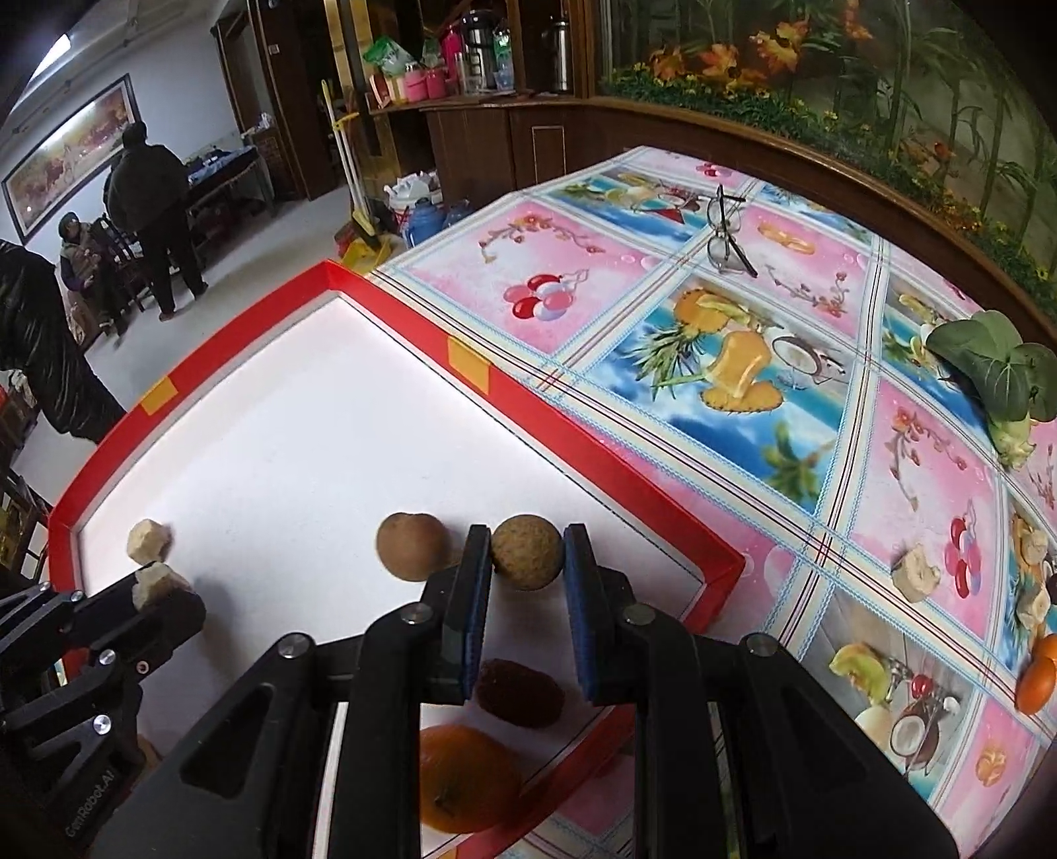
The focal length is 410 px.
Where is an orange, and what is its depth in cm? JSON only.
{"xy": [462, 780], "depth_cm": 7.0}
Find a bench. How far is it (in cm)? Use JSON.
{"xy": [759, 371], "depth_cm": 17.9}
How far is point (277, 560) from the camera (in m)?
0.13
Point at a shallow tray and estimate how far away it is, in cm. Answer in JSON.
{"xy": [525, 403], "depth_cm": 14.2}
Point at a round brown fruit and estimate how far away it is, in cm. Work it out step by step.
Position in the image: (526, 552)
Opposite edges: (527, 514), (527, 591)
Apparent span = 591 - 514 = 77 px
Physical span ≈ 2.2 cm
Depth = focal length × physical span / apparent span = 410 × 2.2 / 77 = 11.7 cm
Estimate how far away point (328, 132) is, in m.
2.40
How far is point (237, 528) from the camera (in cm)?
13.6
